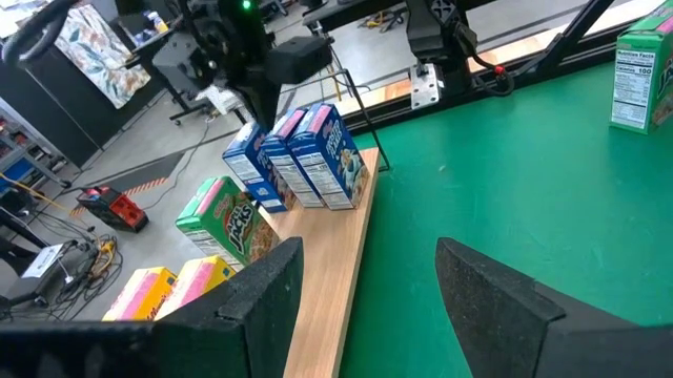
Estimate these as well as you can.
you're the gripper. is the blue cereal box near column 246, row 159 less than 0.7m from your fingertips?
Yes.
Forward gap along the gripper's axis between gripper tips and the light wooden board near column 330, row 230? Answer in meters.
Still 0.31m.
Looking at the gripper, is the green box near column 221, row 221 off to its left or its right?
I'm going with left.
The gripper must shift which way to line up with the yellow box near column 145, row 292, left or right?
Should be left.
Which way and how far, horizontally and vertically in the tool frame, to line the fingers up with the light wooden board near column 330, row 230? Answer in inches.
Move the gripper 1in left and 6in down.
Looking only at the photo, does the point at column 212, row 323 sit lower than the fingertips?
Yes.
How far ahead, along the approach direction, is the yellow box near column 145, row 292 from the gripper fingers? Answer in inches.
Approximately 6in.
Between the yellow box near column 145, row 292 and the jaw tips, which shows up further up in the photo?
The jaw tips are further up in the photo.
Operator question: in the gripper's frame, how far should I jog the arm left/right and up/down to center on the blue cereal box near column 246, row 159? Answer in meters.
Go 0.13m left and 0.06m down.
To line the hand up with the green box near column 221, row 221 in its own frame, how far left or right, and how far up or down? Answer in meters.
You'd move 0.15m left and 0.11m down.
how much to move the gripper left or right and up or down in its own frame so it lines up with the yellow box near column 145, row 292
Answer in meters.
Move 0.19m left and 0.13m down.
